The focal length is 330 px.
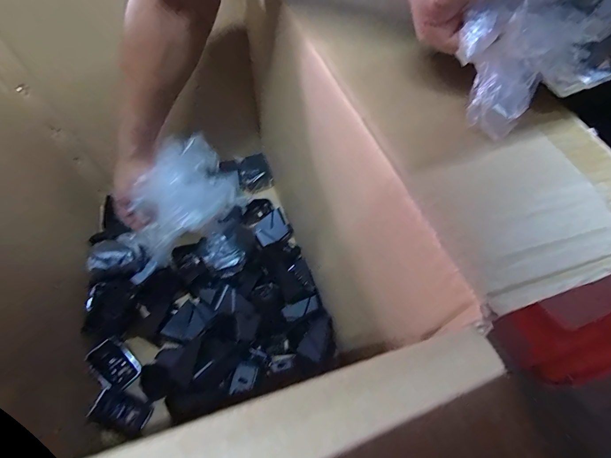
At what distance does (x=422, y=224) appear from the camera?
0.181 m

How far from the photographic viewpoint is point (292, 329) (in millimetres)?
486

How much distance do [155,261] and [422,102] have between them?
45.8cm

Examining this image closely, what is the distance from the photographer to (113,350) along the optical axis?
49.3 cm

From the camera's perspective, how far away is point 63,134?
0.538 m

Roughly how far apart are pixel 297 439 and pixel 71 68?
58.0 cm

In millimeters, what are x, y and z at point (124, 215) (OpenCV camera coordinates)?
(-298, -22, 537)

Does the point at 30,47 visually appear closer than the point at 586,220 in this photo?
No

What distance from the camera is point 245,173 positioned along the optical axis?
0.653 metres

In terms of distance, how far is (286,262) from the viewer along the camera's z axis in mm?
569

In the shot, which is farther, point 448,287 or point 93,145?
point 93,145

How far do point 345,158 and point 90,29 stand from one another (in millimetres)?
442

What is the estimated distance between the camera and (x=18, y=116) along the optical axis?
0.476m

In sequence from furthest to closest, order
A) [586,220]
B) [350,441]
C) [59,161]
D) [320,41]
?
[59,161]
[320,41]
[586,220]
[350,441]

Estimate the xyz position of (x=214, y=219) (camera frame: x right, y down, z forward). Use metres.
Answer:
(-0.153, -0.015, 0.550)

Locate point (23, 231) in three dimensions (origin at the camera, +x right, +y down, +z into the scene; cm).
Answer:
(-51.2, 0.4, 59.4)

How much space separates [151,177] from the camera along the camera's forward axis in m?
0.483

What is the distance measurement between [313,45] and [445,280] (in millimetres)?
214

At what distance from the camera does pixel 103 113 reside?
1.841ft

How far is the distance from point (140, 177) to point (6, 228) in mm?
307

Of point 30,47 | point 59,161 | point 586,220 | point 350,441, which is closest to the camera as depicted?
point 350,441

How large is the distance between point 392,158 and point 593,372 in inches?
15.32

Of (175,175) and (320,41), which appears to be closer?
(320,41)
